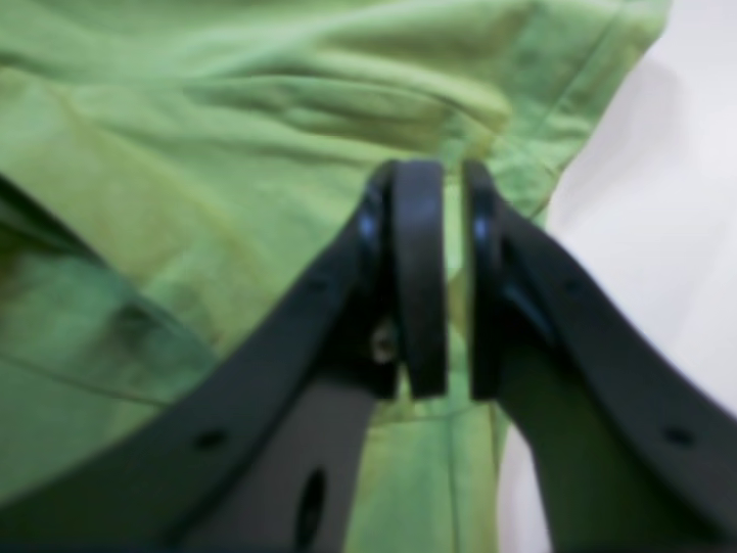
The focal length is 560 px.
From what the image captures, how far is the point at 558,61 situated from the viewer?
17.6 cm

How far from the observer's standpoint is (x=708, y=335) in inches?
8.31

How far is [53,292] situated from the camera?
0.174 m

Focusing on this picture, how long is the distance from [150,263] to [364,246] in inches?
2.99

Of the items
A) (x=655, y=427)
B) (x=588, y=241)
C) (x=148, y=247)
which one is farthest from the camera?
(x=588, y=241)

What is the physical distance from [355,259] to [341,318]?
0.49 inches

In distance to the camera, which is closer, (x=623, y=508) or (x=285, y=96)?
(x=623, y=508)

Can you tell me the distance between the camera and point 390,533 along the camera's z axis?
189 mm

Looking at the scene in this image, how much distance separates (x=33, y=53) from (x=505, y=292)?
0.165 meters

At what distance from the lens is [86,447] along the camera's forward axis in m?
0.175

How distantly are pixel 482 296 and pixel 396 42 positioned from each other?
12.0 centimetres

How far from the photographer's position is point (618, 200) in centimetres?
20.6

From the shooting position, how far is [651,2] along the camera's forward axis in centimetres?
16.9

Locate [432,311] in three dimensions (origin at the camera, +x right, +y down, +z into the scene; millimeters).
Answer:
(11, 6, 96)

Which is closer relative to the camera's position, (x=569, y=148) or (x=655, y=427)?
(x=655, y=427)

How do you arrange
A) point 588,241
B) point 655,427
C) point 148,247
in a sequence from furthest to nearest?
point 588,241, point 148,247, point 655,427

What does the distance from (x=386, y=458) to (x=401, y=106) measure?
0.116m

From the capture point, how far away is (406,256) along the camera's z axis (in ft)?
0.308

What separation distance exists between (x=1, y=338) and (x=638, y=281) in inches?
8.24

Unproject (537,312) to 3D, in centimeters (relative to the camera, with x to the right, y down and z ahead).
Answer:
(2.5, 0.5, 7.9)

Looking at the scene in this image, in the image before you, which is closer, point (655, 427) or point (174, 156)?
point (655, 427)

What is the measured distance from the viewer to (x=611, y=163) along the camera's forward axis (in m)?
0.206

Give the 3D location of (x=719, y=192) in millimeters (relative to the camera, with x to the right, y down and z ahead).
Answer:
(146, -35, 213)
